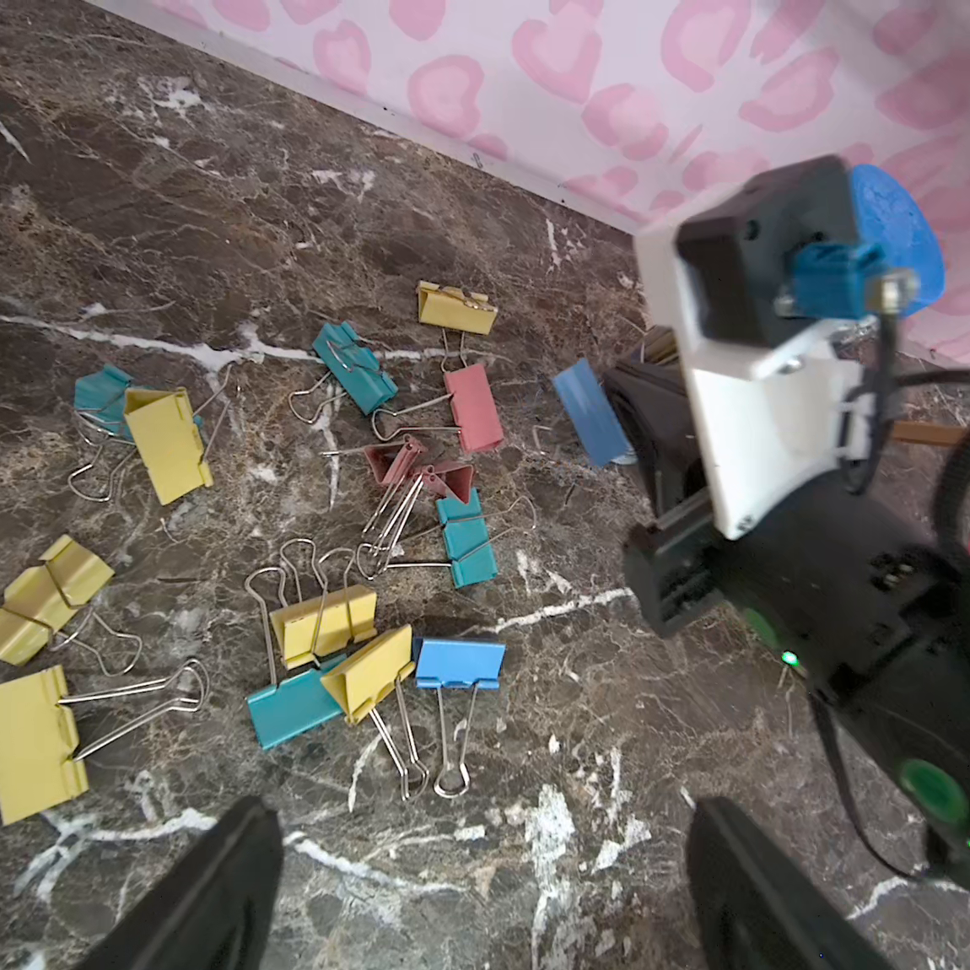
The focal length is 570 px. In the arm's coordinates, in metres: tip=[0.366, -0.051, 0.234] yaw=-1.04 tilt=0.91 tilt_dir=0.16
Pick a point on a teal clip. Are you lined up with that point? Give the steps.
Teal clip: at (292, 708)
Going straight down, the gripper lands at: (298, 763)
Offset right in the image ≈ -0.008 m
Offset up in the image ≈ 0.024 m
Image right, in the arm's axes = (cos(yaw), sin(yaw)) = (cos(-1.04), sin(-1.04)) = (0.506, -0.862)
Image up, in the arm's axes = (-sin(yaw), cos(yaw)) = (0.862, 0.506)
Move = offset right × image right + offset up × image up = -0.008 × (0.506, -0.862) + 0.024 × (0.862, 0.506) = (0.017, 0.019) m
Target = tip + move = (0.366, -0.051) + (0.017, 0.019) = (0.383, -0.032) m
Length of the move = √(0.017² + 0.019²) = 0.025 m
Lined up (within 0.02 m)? 0.025 ≥ 0.02, so no
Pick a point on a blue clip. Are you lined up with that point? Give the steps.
Blue clip: at (347, 356)
Going straight down, the gripper lands at: (298, 763)
Offset right in the image ≈ 0.001 m
Offset up in the image ≈ 0.208 m
Image right, in the arm's axes = (cos(yaw), sin(yaw)) = (cos(-1.04), sin(-1.04)) = (0.506, -0.862)
Image up, in the arm's axes = (-sin(yaw), cos(yaw)) = (0.862, 0.506)
Move = offset right × image right + offset up × image up = 0.001 × (0.506, -0.862) + 0.208 × (0.862, 0.506) = (0.180, 0.104) m
Target = tip + move = (0.366, -0.051) + (0.180, 0.104) = (0.546, 0.053) m
Length of the move = √(0.180² + 0.104²) = 0.208 m
Lined up (within 0.02 m)? 0.208 ≥ 0.02, so no
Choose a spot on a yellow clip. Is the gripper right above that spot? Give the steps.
Yellow clip: at (162, 427)
Going straight down, the gripper lands at: (298, 763)
Offset right in the image ≈ -0.081 m
Offset up in the image ≈ 0.135 m
Image right, in the arm's axes = (cos(yaw), sin(yaw)) = (cos(-1.04), sin(-1.04)) = (0.506, -0.862)
Image up, in the arm's axes = (-sin(yaw), cos(yaw)) = (0.862, 0.506)
Move = offset right × image right + offset up × image up = -0.081 × (0.506, -0.862) + 0.135 × (0.862, 0.506) = (0.075, 0.138) m
Target = tip + move = (0.366, -0.051) + (0.075, 0.138) = (0.441, 0.087) m
Length of the move = √(0.075² + 0.138²) = 0.157 m
Lined up (within 0.02 m)? 0.157 ≥ 0.02, so no
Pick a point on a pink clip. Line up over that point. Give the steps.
Pink clip: at (477, 419)
Going straight down, the gripper lands at: (298, 763)
Offset right in the image ≈ 0.086 m
Offset up in the image ≈ 0.188 m
Image right, in the arm's axes = (cos(yaw), sin(yaw)) = (cos(-1.04), sin(-1.04)) = (0.506, -0.862)
Image up, in the arm's axes = (-sin(yaw), cos(yaw)) = (0.862, 0.506)
Move = offset right × image right + offset up × image up = 0.086 × (0.506, -0.862) + 0.188 × (0.862, 0.506) = (0.206, 0.021) m
Target = tip + move = (0.366, -0.051) + (0.206, 0.021) = (0.572, -0.030) m
Length of the move = √(0.206² + 0.021²) = 0.207 m
Already lined up (within 0.02 m)? 0.207 ≥ 0.02, so no
